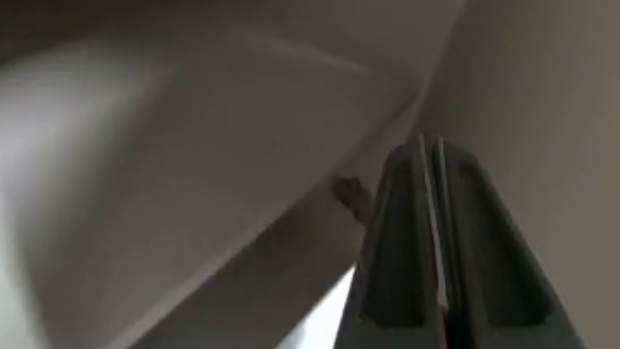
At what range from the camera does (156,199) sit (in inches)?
13.05

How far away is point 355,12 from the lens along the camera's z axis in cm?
47.8

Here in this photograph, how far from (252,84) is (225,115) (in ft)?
0.143

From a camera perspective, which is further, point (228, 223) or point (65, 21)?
point (65, 21)

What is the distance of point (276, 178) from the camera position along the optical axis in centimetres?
36.0

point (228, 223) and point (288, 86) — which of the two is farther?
point (288, 86)

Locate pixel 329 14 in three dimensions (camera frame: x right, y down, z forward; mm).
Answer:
(18, -141, 493)

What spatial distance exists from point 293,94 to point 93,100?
0.447ft

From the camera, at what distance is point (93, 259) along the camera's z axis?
0.295 metres

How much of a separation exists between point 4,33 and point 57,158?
0.470 ft

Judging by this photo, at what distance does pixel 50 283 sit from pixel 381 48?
1.031 ft

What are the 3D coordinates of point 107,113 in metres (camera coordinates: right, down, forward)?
(-0.129, -0.039, 0.381)

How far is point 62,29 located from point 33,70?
5.7cm

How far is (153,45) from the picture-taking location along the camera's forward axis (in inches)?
17.61

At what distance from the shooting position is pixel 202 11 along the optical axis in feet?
1.626

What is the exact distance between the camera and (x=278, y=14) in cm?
51.4

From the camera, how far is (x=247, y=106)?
1.342ft

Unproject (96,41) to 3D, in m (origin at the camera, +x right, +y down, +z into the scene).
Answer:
(-0.156, -0.099, 0.439)

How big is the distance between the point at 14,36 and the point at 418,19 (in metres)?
0.299

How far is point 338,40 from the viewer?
49.0cm
